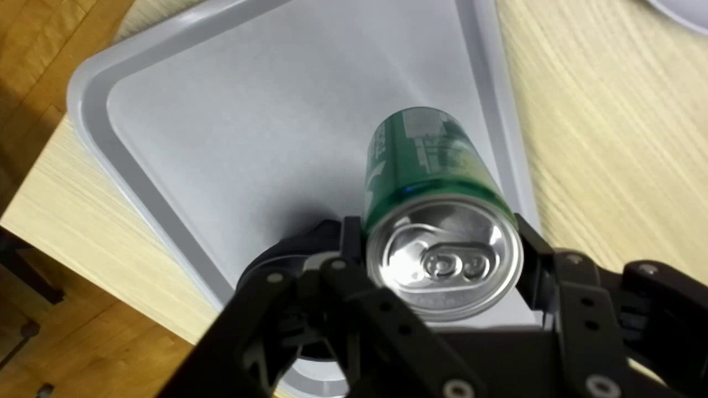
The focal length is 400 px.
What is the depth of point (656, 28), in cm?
24.0
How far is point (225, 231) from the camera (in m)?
0.360
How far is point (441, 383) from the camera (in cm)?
7.0
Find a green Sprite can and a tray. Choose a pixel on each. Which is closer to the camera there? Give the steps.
Green Sprite can: at (443, 242), depth ≈ 13.9 cm
Tray: at (229, 106), depth ≈ 29.3 cm
Comparison: 13.9 < 29.3
Closer: green Sprite can
